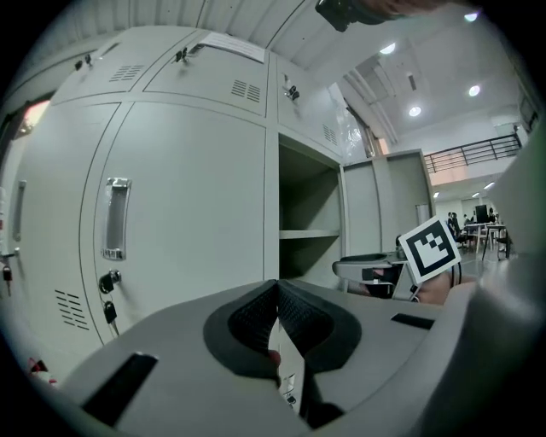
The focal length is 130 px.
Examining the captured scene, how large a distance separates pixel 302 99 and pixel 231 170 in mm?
358

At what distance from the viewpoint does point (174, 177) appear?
14.8 cm

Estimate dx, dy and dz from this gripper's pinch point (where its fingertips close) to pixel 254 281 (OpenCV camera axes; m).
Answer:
(-0.040, 0.049, 0.085)

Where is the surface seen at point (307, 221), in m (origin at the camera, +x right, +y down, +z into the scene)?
(0.149, 0.015, 0.565)

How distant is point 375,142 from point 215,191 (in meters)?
6.292

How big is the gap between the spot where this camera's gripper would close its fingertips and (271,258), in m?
0.108

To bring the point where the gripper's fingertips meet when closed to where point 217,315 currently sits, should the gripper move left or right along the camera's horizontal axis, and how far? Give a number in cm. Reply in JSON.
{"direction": "left", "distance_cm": 3.8}

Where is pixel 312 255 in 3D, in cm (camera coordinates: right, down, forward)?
(16.3, 16.0, 52.4)

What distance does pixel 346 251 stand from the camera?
0.347 m

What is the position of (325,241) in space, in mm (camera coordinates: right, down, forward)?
(198, 89, 474)

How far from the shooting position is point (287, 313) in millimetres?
86

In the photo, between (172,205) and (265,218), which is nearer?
(172,205)

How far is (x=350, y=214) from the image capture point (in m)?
0.359

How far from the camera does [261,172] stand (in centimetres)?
21.9

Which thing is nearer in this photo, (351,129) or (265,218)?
(265,218)

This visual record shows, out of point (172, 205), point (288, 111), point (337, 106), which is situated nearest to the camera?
point (172, 205)

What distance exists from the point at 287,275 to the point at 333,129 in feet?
2.164

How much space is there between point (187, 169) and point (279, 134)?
0.662ft

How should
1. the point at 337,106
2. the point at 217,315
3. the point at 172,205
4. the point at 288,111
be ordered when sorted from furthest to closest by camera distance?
1. the point at 337,106
2. the point at 288,111
3. the point at 172,205
4. the point at 217,315

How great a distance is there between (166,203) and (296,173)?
45.3 cm

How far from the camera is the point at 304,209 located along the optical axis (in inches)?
23.06

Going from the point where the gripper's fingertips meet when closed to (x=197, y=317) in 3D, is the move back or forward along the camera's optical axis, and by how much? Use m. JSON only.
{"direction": "back", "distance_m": 0.057}

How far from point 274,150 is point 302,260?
0.492 meters

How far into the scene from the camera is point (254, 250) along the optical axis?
20.2cm

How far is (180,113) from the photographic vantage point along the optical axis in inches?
5.85

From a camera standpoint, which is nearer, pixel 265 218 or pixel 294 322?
pixel 294 322

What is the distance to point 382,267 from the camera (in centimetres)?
15.2
